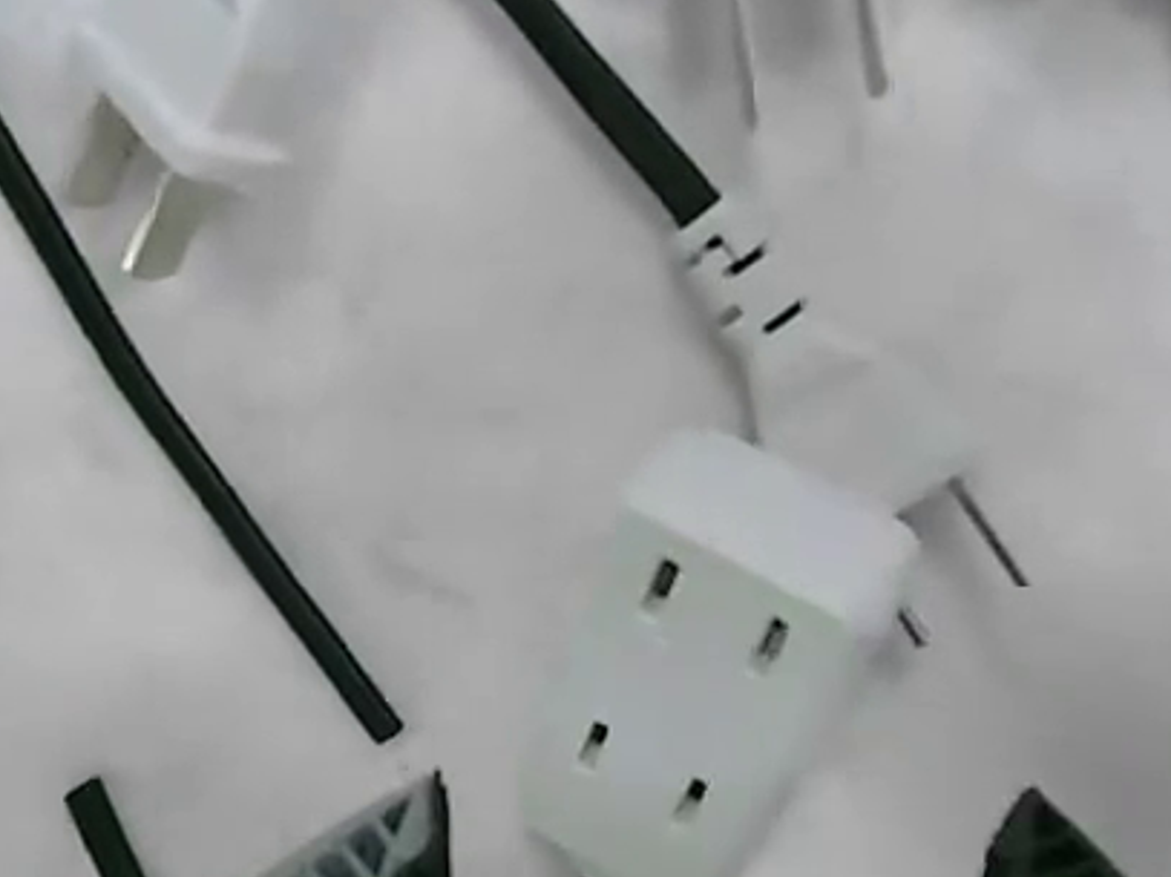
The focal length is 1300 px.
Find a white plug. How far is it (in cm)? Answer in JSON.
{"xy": [194, 41], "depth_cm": 12.8}
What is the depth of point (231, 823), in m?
0.17
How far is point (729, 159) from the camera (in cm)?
14.4
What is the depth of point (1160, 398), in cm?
14.6
